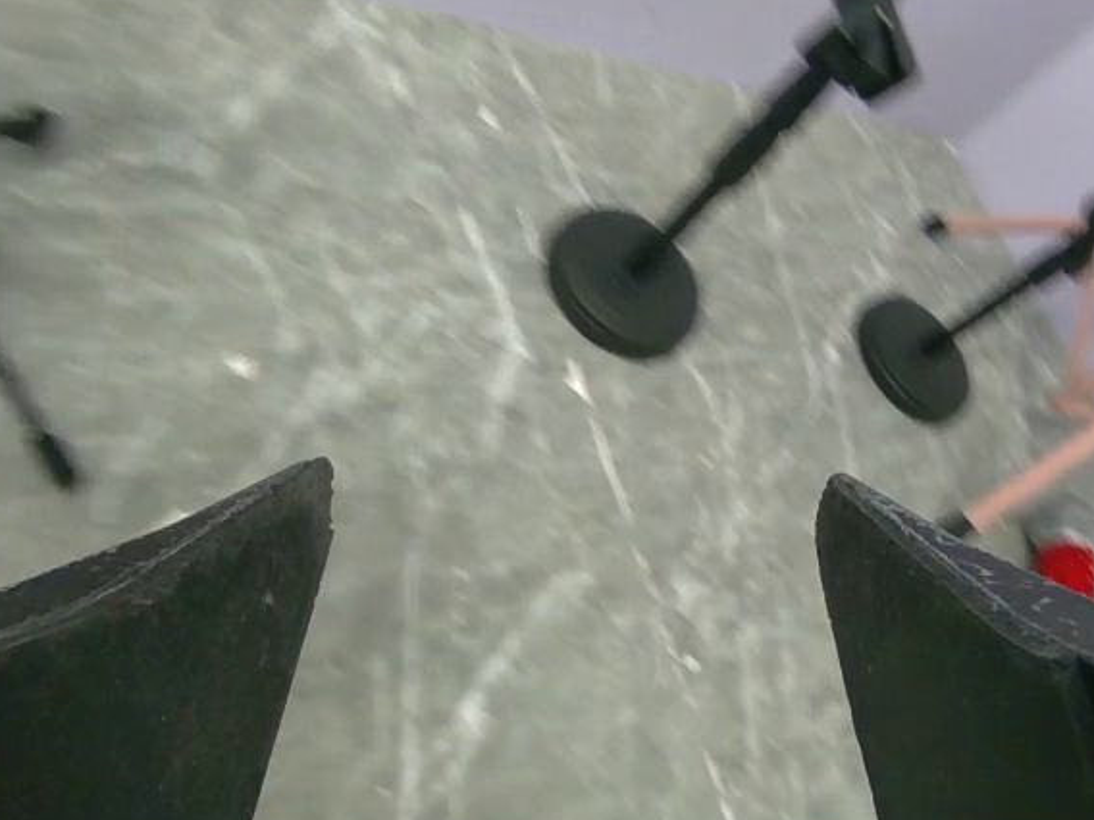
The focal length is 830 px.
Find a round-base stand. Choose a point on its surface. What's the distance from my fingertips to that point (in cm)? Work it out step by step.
Where the fingertips would meet: at (572, 484), depth ≈ 14.9 cm
Round-base stand: at (634, 312), depth ≈ 50.1 cm
Ahead = object depth − fingertip depth = 50.1 − 14.9 = 35.2 cm
Right of the fingertips ≈ 2.3 cm
Down from the fingertips ≈ -6.2 cm
Straight-line distance = √(ahead² + right² + down²) = √(35.2² + 2.3² + (-6.2)²) = 35.8 cm
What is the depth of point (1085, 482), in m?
0.723
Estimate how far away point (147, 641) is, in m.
0.090
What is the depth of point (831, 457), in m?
0.558
